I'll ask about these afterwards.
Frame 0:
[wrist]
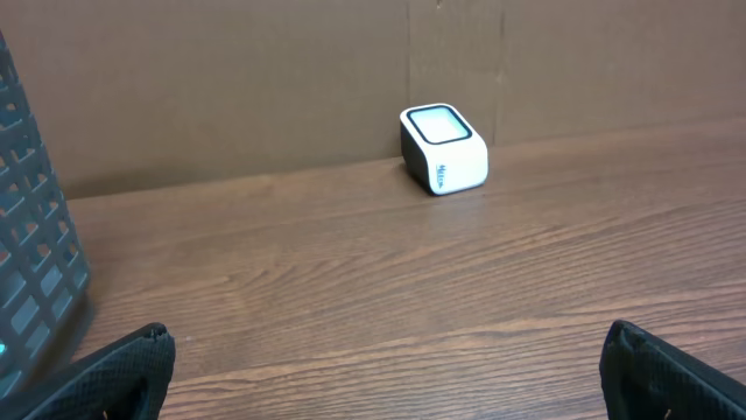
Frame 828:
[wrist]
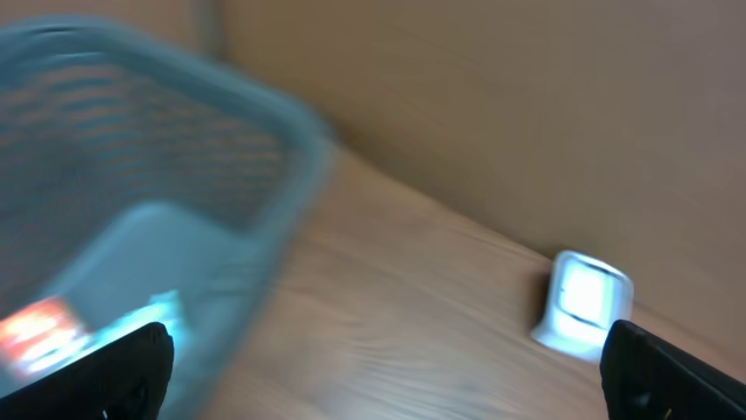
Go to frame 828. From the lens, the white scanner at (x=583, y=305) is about 514 mm away.
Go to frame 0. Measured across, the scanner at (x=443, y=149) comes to 115 mm.
